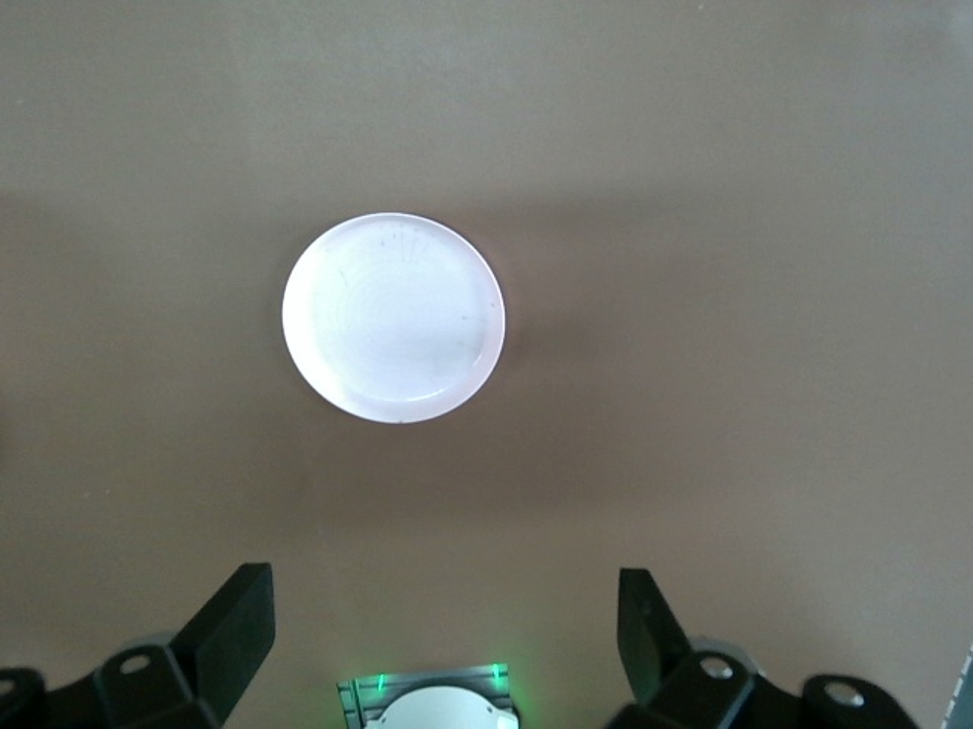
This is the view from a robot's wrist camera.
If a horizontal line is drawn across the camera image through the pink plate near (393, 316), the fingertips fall below it.
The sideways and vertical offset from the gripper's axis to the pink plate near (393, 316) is 7.0 cm to the left and 6.3 cm up.
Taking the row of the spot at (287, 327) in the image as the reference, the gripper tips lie below it.
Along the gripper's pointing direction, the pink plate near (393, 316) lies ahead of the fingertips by 35.6 cm.
